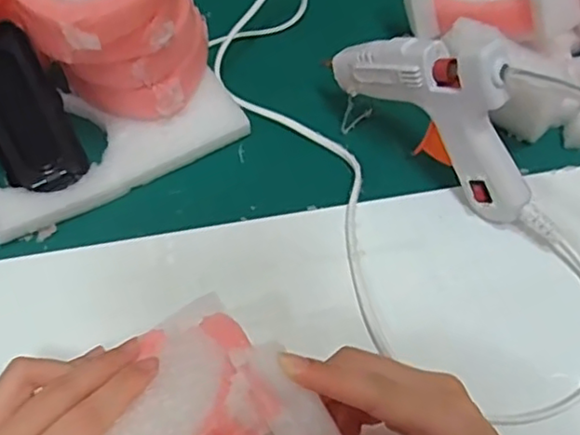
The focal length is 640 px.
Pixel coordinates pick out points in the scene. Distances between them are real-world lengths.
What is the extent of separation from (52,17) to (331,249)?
0.672ft

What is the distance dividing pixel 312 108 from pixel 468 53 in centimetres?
14.8

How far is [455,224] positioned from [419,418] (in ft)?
0.575

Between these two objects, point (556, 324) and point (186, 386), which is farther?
point (556, 324)

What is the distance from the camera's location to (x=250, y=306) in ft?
1.197

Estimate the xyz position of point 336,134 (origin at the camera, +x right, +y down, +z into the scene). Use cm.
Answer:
(3.2, -5.8, 44.6)

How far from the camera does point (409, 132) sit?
45.2 centimetres

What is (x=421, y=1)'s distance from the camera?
45.2 cm

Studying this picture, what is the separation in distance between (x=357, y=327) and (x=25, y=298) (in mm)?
187

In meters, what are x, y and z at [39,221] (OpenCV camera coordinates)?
(-0.157, 0.003, 0.388)

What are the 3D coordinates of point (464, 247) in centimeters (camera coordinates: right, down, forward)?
(10.4, 1.7, 39.8)

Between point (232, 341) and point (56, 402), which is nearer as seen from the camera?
point (56, 402)

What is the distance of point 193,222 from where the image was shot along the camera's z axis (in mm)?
403

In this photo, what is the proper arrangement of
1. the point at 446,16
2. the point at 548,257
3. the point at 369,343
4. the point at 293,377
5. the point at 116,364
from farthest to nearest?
the point at 446,16
the point at 548,257
the point at 369,343
the point at 116,364
the point at 293,377

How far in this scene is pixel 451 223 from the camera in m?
0.402

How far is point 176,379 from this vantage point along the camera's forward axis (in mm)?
266

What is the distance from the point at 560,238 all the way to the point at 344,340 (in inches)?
5.41

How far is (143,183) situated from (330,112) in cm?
14.4

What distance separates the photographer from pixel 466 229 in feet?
1.314

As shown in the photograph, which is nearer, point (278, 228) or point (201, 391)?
point (201, 391)

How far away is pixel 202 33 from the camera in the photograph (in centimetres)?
43.3

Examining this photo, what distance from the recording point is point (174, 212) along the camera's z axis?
0.406m

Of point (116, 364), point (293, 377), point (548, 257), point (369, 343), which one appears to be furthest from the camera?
point (548, 257)
